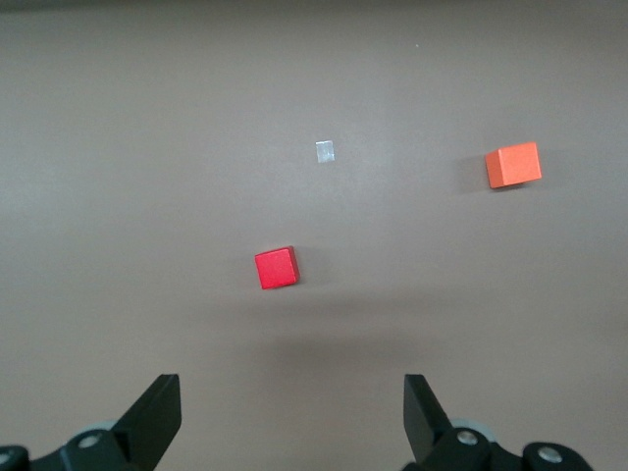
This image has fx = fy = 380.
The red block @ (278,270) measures two inches across.
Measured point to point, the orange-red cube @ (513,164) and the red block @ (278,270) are fourteen inches apart.
